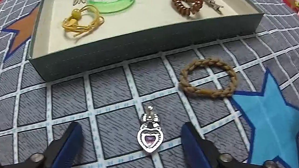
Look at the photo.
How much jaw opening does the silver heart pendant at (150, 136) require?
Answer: Probably around 1.8 cm.
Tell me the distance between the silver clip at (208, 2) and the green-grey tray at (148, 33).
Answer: Somewhere around 15.1 cm.
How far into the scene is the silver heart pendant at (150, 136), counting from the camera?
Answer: 11.7 cm, roughly.
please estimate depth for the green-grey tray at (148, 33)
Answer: Somewhere near 13.8 cm.
